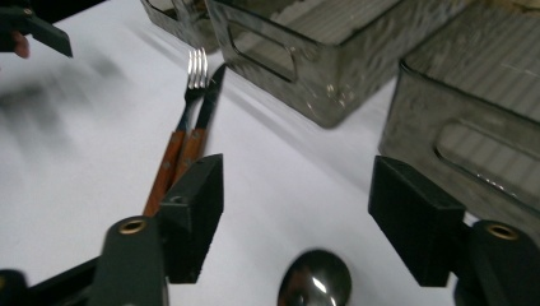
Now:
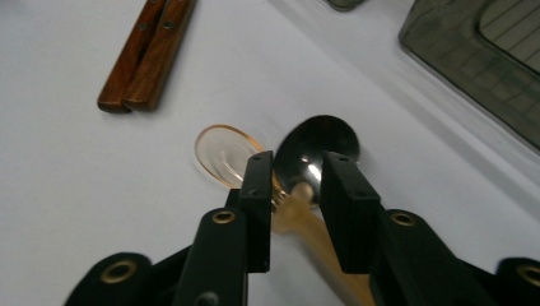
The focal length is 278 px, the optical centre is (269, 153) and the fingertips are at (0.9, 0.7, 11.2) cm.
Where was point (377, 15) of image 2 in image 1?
[359, 129]
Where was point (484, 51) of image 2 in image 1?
[441, 168]
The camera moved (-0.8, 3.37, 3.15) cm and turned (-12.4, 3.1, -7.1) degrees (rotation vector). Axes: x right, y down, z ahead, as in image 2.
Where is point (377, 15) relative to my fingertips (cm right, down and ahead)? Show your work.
In image 1: (359, 129)
Lens distortion: small
Corrected for the turn = (359, 129) rotated by (12.4, -3.1, 7.1) degrees = (352, 78)
Shift in y = 78 - 15 = 63 px
Pixels from centre = 78 - 153 = -75 px
Depth = (focal length × move down - pixels from centre × move ahead) / shift = (278 × 3.37 - (-75) × 3.15) / 63 = (936.86 - (-236.25)) / 63 = 1173.11 / 63 = 18.6 cm
Right of the camera = (x - centre x) × depth / focal length = (377 - 269) × 18.6 / 278 = 7.2 cm
Down from the camera = (y - centre y) × depth / focal length = (15 - 153) × 18.6 / 278 = -9.2 cm
Offset = (right, down, depth) - fingertips = (7.2, -9.2, 18.6) - (0.9, 0.7, 11.2) = (6.3, -9.9, 7.4) cm
Between the fingers? no
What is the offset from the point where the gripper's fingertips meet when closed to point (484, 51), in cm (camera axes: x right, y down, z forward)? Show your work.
In image 1: (441, 168)
Lens distortion: small
Corrected for the turn = (441, 168) rotated by (12.4, -3.1, 7.1) degrees = (422, 128)
Shift in y = 128 - 51 = 77 px
Pixels from centre = 128 - 153 = -25 px
Depth = (focal length × move down - pixels from centre × move ahead) / shift = (278 × 3.37 - (-25) × 3.15) / 77 = (936.86 - (-78.75)) / 77 = 1015.61 / 77 = 13.2 cm
Right of the camera = (x - centre x) × depth / focal length = (484 - 269) × 13.2 / 278 = 10.2 cm
Down from the camera = (y - centre y) × depth / focal length = (51 - 153) × 13.2 / 278 = -4.8 cm
Offset = (right, down, depth) - fingertips = (10.2, -4.8, 13.2) - (0.9, 0.7, 11.2) = (9.3, -5.5, 2.0) cm
Between the fingers? no
